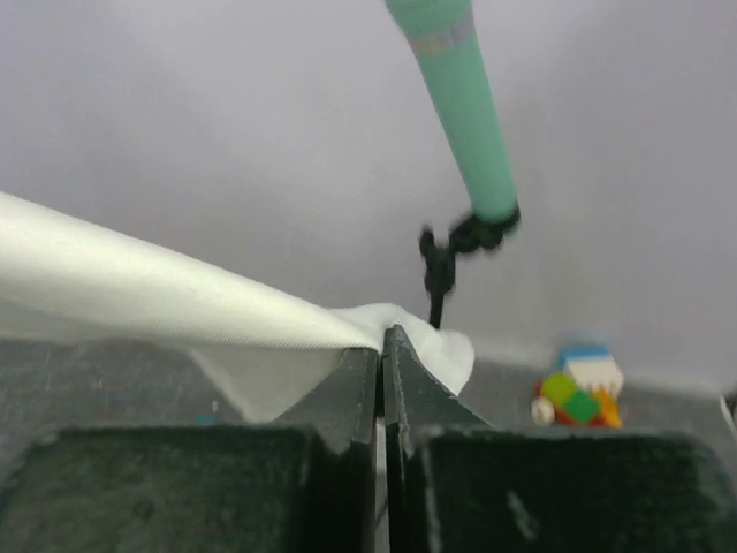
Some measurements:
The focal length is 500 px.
Is the surface at (440, 287) less than 20 centimetres from the camera? Write 1 for yes and 0 for no. Answer: 0
distance from camera to the surface at (392, 110)? Don't use digits. Answer: fifty-three centimetres
How far is it from the surface at (384, 385) over to the surface at (446, 281)? Don't use digits. Answer: twenty-seven centimetres
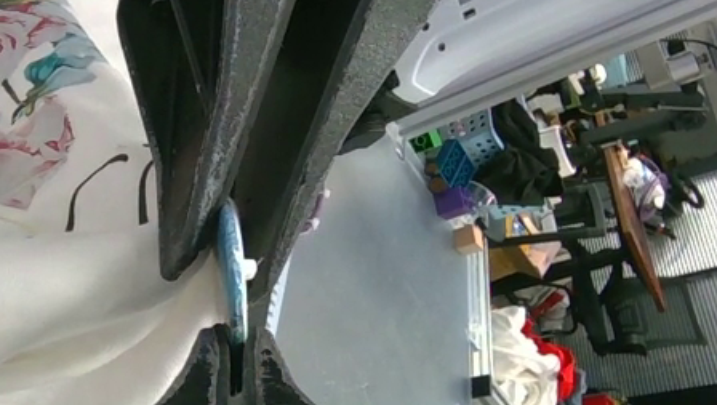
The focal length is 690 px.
Is the surface at (356, 8) less than 20 centimetres from the camera? Write 1 for yes and 0 for no. Answer: 1
distance from camera to the surface at (680, 364)? Don't use digits. Answer: four hundred fourteen centimetres
How far is it from the surface at (440, 296) over to the surface at (661, 48)? Don't use digits. Answer: fifty-two centimetres
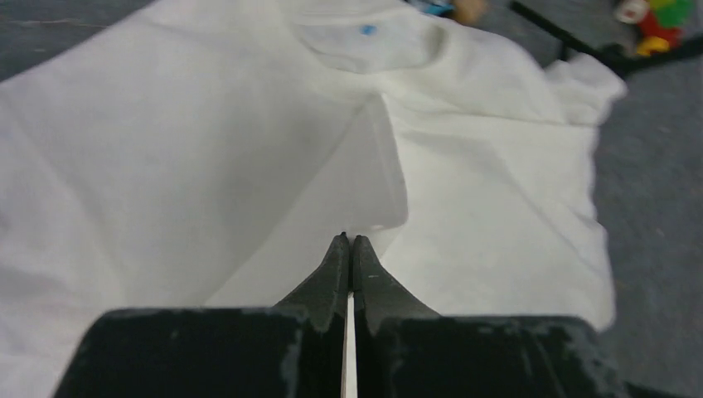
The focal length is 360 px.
Is the surface at (298, 68) less than 62 centimetres from the camera? Write 1 for yes and 0 for no. Answer: 1
distance from camera to the surface at (231, 139)? Don't use digits. Answer: twenty-five centimetres
How far is it from the surface at (625, 63) over to the surface at (128, 264)? Don't use digits. Answer: forty-five centimetres
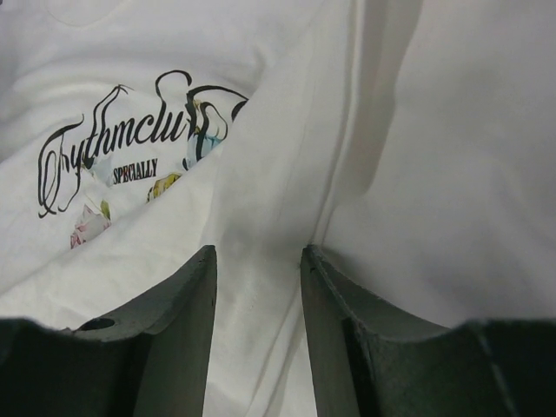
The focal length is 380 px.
Is the surface at (385, 138) less than 37 centimetres from the camera? Write 1 for yes and 0 for no. Answer: 1
distance from camera to the surface at (48, 25)? Don't use digits. Answer: twenty-nine centimetres
How far is it from the surface at (305, 160) over to the surface at (324, 318)? Don't use digits. Answer: eight centimetres
